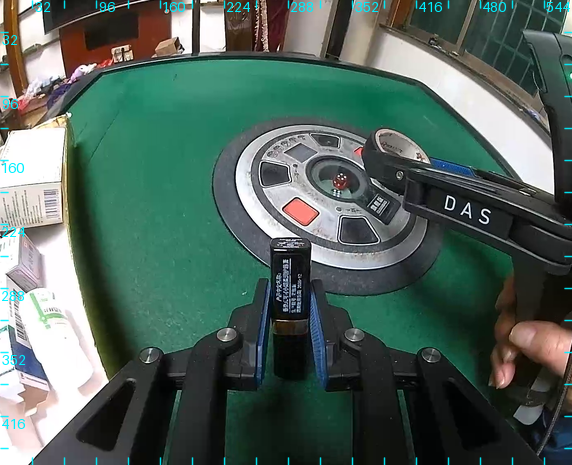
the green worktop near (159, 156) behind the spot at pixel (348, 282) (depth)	52 millimetres
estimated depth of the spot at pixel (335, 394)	127 millimetres
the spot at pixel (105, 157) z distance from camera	217 millimetres
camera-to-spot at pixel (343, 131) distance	300 millimetres
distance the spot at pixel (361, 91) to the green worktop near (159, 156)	379 millimetres
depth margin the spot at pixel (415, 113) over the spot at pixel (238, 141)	145 millimetres
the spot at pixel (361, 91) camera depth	412 millimetres
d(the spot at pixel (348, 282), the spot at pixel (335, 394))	79 millimetres
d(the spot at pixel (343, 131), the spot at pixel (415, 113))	222 millimetres
